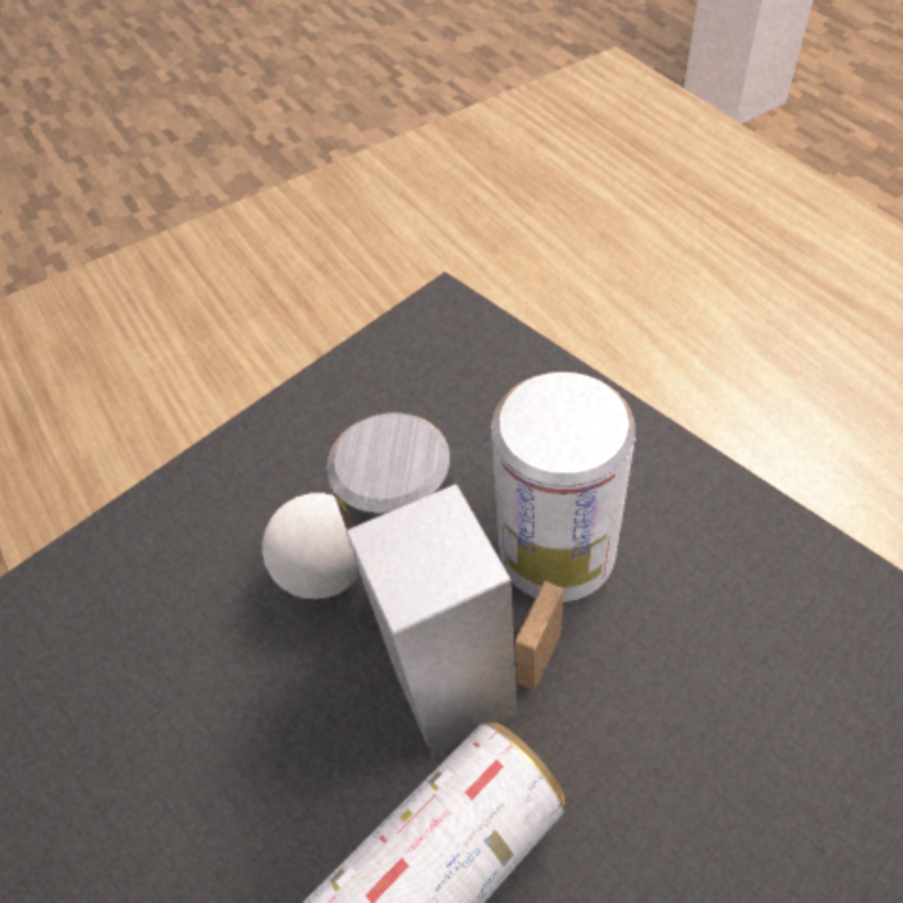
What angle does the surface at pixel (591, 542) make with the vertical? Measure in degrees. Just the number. 0
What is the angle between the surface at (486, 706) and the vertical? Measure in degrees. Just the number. 0
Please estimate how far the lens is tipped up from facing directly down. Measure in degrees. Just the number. 37
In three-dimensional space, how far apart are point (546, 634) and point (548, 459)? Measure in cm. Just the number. 9.3
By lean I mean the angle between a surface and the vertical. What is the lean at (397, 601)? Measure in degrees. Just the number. 90
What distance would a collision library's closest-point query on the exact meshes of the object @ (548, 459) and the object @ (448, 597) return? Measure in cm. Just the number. 3.4
